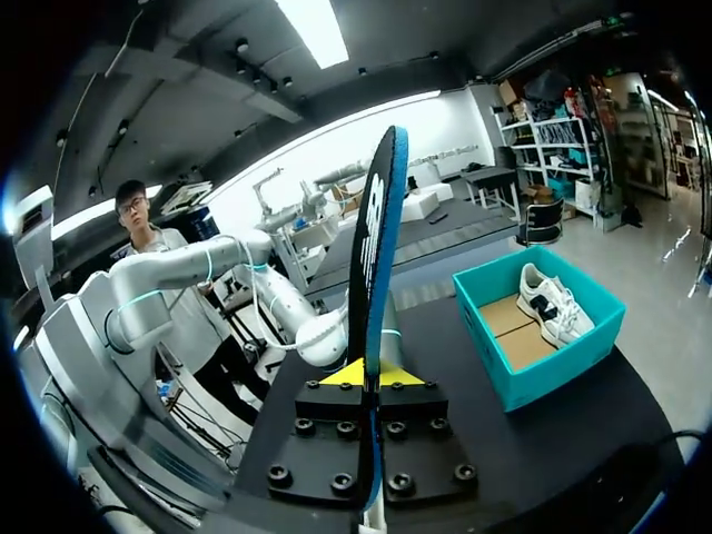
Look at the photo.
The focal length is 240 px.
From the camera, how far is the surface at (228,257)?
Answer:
1.7 feet
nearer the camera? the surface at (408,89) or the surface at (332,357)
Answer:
the surface at (332,357)
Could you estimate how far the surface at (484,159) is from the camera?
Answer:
12.9 feet
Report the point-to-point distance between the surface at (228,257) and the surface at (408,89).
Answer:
15.6 feet
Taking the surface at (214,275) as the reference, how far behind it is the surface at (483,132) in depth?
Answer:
10.6 feet
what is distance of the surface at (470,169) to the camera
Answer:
12.8 feet
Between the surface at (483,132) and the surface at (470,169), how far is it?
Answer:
3.1 feet
